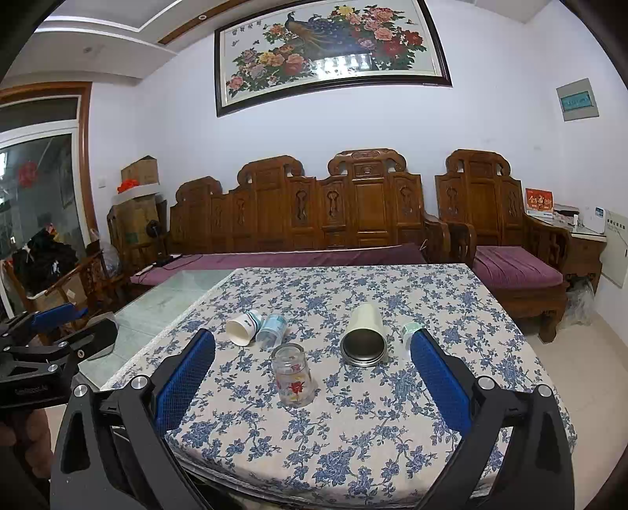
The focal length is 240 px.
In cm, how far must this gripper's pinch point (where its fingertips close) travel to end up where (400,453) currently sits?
29.0

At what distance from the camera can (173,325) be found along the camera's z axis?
25.51 inches

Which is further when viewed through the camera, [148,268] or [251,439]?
[148,268]

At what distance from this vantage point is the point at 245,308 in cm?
72.0

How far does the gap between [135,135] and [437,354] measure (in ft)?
10.126

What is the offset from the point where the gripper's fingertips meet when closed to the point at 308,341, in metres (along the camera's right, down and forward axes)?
(-0.011, 0.143, 0.414)

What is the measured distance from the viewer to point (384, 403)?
1.146ft

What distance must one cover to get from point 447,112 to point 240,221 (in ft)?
5.679

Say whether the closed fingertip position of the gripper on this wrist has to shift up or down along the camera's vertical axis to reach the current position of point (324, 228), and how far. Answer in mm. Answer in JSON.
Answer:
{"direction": "up", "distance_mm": 279}

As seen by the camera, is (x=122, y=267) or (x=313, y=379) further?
(x=122, y=267)

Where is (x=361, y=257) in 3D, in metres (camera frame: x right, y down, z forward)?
(0.277, -0.040, 1.357)

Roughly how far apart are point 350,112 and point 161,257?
74.87 inches

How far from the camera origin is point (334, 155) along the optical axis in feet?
4.980

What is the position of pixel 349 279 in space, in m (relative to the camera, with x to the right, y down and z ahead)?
(0.129, 0.054, 0.835)

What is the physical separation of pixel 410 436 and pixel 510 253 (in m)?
1.357

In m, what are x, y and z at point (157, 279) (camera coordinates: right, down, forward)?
(-1.046, 0.098, 1.390)

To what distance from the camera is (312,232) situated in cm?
162.5

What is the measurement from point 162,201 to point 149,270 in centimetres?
83.4

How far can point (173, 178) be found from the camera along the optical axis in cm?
191.6

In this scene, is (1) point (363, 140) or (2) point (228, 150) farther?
(2) point (228, 150)

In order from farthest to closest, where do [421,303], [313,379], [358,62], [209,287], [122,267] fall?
[122,267]
[358,62]
[209,287]
[421,303]
[313,379]

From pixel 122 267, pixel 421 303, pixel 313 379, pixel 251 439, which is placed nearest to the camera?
pixel 251 439

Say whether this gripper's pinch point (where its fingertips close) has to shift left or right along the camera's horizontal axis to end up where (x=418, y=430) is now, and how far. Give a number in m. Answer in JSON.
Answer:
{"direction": "right", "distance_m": 0.161}

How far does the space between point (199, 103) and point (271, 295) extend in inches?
75.81

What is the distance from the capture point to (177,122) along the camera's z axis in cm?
171.5

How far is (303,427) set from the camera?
32.2 cm

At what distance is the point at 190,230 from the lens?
1.924 metres
